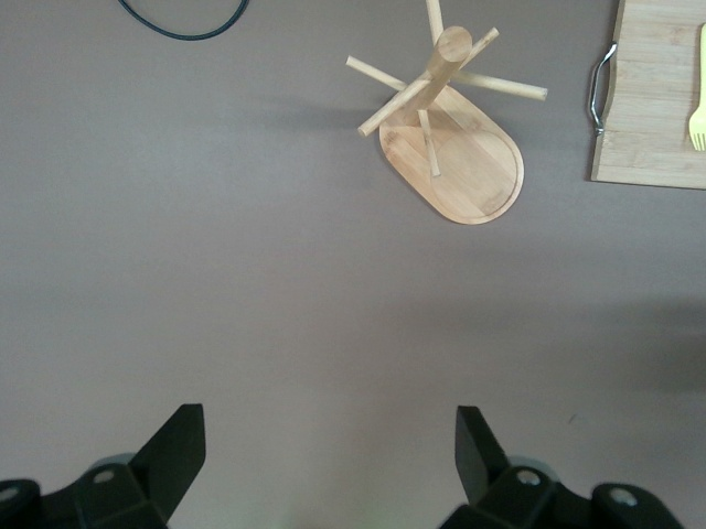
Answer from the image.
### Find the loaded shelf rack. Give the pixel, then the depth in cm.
Not found.

